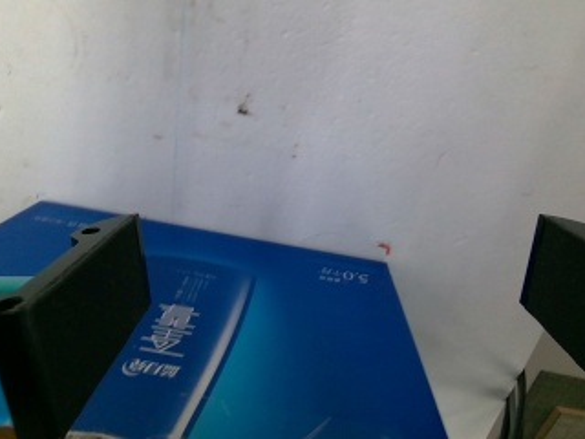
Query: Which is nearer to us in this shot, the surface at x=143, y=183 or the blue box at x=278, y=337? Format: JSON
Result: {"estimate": "blue box at x=278, y=337"}
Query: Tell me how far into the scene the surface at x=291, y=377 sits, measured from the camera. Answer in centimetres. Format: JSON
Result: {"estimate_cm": 17.0}
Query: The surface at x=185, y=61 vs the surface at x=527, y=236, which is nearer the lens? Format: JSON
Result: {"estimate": "surface at x=185, y=61"}
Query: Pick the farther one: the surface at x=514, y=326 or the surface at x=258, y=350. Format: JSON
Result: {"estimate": "surface at x=514, y=326"}
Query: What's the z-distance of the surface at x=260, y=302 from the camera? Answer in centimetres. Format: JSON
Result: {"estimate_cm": 21.3}
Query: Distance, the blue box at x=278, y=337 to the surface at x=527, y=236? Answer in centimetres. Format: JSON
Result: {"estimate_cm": 19.9}
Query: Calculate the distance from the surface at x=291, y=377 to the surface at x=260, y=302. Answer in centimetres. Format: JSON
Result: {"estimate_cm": 5.2}
